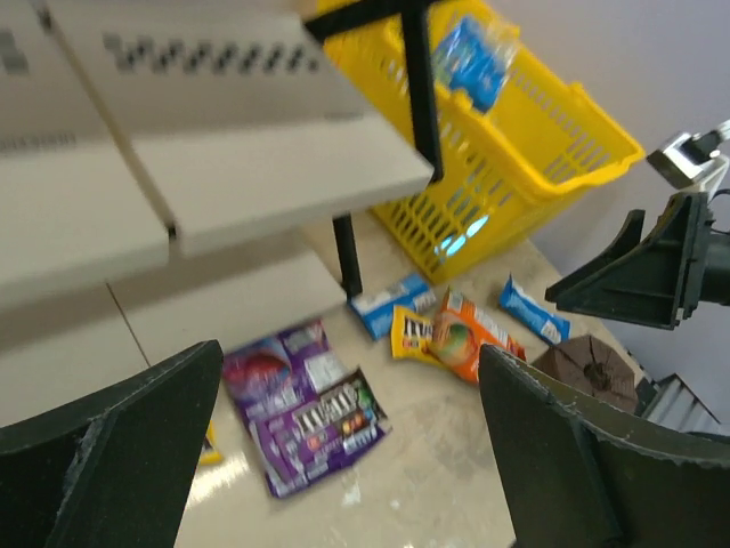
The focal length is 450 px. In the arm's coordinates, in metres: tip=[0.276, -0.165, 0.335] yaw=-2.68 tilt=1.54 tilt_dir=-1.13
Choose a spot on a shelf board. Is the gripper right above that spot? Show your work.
Shelf board: at (254, 142)
Where the gripper would land: (220, 530)
Offset right in the image ≈ -0.048 m (as if seen from straight overhead; perspective puts the point's pixel right of the landing spot)
Offset up in the image ≈ 0.213 m
Image right, in the arm's axes = (cos(yaw), sin(yaw)) = (cos(-2.68), sin(-2.68)) = (-0.895, -0.445)
Image up, in the arm's axes = (-sin(yaw), cos(yaw)) = (0.445, -0.895)
Move = offset right * image right + offset up * image up = -0.048 * (-0.895, -0.445) + 0.213 * (0.445, -0.895) = (0.138, -0.169) m
Target = tip + move = (0.276, -0.165) + (0.138, -0.169) = (0.414, -0.334) m
Distance to move = sqrt(0.138^2 + (-0.169)^2) = 0.218 m
Lined up (within 0.02 m)? 0.218 >= 0.02, so no
